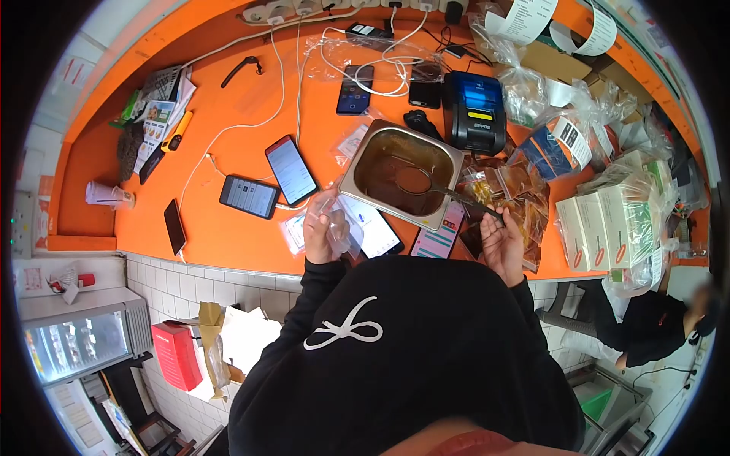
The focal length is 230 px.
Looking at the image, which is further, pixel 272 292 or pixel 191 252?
pixel 272 292

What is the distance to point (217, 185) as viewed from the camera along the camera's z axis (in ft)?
1.561

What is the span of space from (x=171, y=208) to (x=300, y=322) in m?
0.537

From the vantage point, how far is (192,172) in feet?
1.602

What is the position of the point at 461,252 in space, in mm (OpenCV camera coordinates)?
(187, 25, 452)

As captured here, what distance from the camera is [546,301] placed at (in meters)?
1.148

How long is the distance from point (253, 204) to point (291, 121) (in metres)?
0.210

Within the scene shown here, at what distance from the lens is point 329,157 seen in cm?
47.1

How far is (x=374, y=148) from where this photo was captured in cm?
39.3

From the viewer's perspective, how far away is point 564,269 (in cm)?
42.0

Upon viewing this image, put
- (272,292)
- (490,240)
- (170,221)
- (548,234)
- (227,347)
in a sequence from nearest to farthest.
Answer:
(490,240) → (548,234) → (170,221) → (227,347) → (272,292)

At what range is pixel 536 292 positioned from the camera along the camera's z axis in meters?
1.158

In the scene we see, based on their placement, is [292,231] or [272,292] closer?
[292,231]

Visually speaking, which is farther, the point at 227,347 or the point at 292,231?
the point at 227,347

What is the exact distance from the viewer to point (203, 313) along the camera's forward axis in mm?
763

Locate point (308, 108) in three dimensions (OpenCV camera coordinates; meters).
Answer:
(-0.145, -0.316, 0.482)

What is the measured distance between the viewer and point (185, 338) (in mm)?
627

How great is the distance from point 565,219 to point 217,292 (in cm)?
176.1

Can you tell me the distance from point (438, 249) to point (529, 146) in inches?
12.91

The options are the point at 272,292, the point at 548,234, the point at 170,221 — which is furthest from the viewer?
the point at 272,292

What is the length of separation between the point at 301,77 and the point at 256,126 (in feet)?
0.580

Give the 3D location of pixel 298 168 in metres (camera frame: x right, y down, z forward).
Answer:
(-0.152, -0.153, 0.465)

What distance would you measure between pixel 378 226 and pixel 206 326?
0.848 meters
